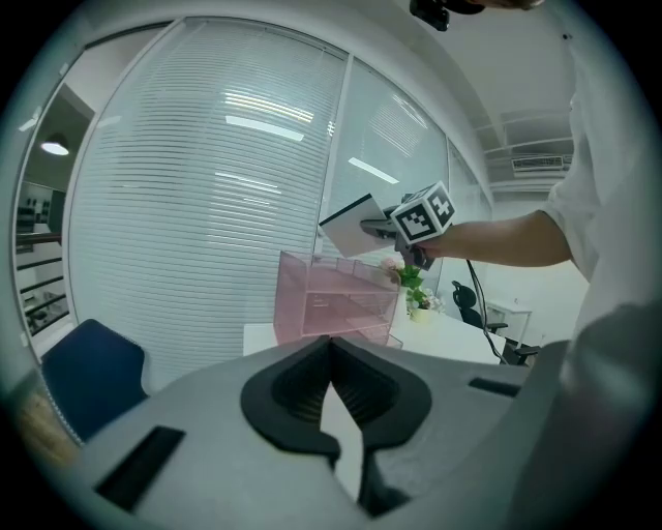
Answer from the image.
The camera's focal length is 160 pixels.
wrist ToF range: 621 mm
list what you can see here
A pink desk organizer, a potted plant with flowers, a white desk, a blue chair, a black office chair, window blinds, and a person's arm with a handheld gripper holding a flat white item.
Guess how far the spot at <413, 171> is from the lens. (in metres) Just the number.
0.879
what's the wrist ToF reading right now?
621 mm
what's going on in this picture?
In an office with glass walls and blinds, a person holds a gripper with a black-and-white marker cube, gripping a flat white item above a pink organizer on a white desk.
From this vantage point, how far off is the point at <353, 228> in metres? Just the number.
0.391
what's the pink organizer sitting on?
the white desk
